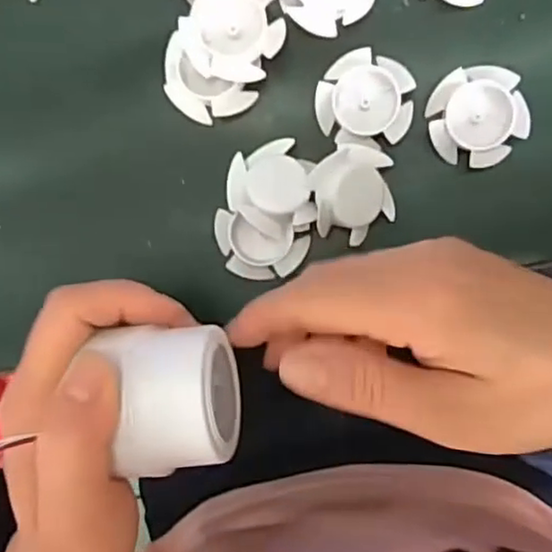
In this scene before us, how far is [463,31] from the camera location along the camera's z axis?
27.0cm

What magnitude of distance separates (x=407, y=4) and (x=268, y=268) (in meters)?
0.128

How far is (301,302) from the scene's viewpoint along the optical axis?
0.222 meters

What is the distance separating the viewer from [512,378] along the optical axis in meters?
0.191

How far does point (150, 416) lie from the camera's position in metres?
0.212

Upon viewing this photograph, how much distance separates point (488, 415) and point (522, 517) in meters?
0.245

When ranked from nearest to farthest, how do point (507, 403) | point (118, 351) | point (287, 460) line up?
point (507, 403), point (118, 351), point (287, 460)

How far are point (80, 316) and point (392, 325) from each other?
10.5cm

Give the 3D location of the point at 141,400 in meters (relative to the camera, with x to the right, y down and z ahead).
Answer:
(-0.044, 0.041, 0.211)

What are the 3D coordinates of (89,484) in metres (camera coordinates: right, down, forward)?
(-0.059, 0.067, 0.205)

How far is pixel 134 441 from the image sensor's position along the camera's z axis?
0.214 metres

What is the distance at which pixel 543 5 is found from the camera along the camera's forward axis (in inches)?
10.52

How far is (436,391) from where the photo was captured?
0.198m

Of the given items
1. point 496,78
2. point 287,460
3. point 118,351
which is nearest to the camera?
point 118,351

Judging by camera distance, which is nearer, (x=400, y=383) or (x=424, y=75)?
(x=400, y=383)

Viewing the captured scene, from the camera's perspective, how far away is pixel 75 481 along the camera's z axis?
201 millimetres

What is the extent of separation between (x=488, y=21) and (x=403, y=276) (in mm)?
135

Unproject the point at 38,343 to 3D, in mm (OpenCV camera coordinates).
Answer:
(-80, 23, 217)

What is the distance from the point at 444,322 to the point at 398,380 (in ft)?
0.077

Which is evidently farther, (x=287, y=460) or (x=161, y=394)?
(x=287, y=460)

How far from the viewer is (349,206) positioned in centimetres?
26.2
